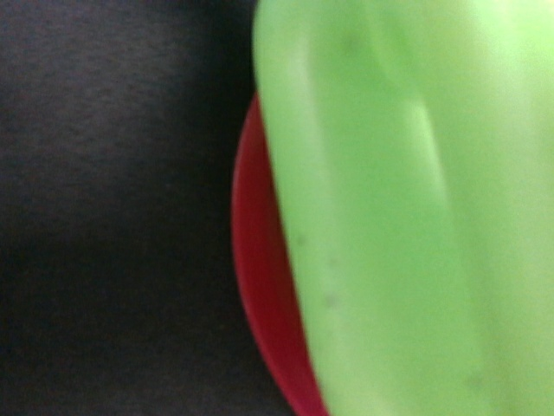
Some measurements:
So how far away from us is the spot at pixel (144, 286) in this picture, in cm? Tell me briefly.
Looks like 17.2 centimetres.

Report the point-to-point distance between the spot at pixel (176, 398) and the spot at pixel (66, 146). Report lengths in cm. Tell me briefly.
About 8.9 centimetres, straight-line.

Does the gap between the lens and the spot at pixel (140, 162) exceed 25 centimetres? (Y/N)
N

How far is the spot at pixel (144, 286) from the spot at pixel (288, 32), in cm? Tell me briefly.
Somewhere around 11.0 centimetres.

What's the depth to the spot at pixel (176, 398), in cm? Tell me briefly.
The depth is 17.2 centimetres.

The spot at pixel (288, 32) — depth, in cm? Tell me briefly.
It's about 8.8 centimetres away.

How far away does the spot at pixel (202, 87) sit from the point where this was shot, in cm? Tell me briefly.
Approximately 17.1 centimetres.

